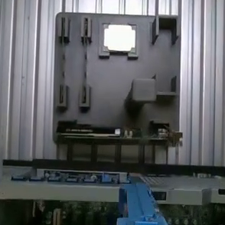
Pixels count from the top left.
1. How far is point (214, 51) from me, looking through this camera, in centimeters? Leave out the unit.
51.4
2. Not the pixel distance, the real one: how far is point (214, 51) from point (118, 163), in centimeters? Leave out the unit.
25.0
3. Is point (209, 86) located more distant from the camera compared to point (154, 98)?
yes
